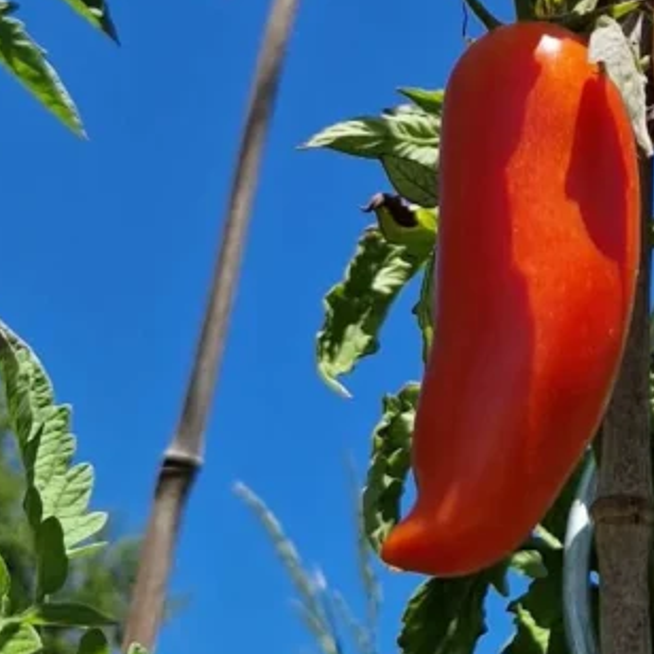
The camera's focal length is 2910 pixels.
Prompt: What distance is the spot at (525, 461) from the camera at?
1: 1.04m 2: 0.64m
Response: 2

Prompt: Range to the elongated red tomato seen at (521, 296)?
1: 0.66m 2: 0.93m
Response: 1

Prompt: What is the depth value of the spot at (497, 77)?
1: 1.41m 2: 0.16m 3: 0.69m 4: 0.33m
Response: 3

